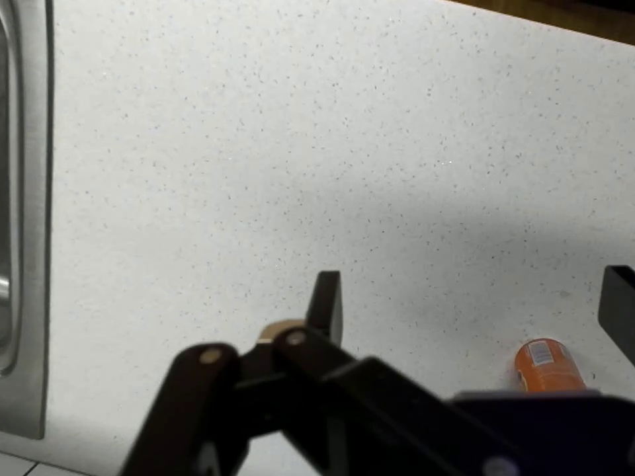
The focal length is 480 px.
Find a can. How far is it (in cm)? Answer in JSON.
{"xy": [548, 366], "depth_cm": 44.9}
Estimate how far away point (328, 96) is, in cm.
44.5
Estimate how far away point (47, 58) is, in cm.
46.1
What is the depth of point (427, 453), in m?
0.072
